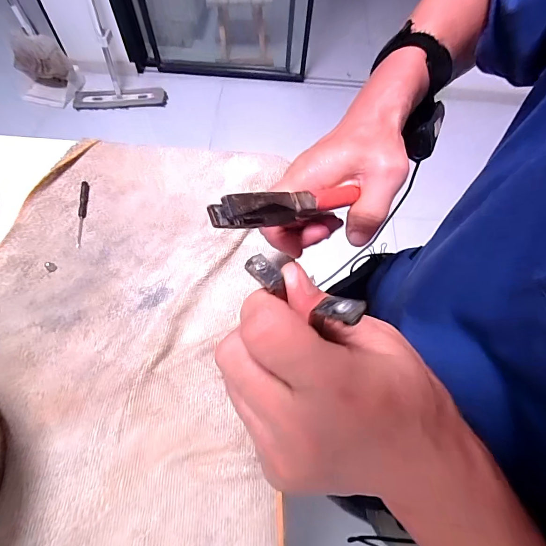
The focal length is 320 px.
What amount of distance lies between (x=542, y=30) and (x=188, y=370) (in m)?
0.38

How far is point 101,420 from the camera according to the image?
25.2 centimetres

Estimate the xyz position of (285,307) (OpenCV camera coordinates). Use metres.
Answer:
(0.005, 0.014, 0.133)

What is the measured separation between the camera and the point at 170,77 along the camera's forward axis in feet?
5.14

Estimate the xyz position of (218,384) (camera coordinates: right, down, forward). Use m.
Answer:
(-0.046, 0.093, 0.271)

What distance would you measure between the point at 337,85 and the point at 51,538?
75.60 inches

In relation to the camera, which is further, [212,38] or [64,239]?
[212,38]

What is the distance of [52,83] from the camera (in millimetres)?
1494

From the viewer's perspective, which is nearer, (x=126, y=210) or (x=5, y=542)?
(x=5, y=542)

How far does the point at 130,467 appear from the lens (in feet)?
0.78

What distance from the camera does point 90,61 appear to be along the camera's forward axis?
1.48 meters

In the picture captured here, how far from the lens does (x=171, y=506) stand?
0.23m

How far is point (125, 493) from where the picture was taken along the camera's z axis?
23.1cm

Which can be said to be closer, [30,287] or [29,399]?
[29,399]

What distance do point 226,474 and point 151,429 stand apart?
0.07 m

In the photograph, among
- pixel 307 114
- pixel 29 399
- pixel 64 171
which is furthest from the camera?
pixel 307 114

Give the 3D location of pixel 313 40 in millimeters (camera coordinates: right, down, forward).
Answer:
(204, -1186, 1652)

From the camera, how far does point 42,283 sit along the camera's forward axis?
12.05 inches

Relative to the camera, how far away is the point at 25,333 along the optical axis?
28.4cm

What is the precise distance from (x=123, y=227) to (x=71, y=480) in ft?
0.73

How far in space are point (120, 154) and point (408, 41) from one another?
321 mm

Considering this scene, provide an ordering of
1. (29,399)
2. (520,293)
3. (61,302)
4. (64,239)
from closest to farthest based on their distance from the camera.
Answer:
(520,293)
(29,399)
(61,302)
(64,239)

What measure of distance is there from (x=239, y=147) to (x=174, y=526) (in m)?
1.71
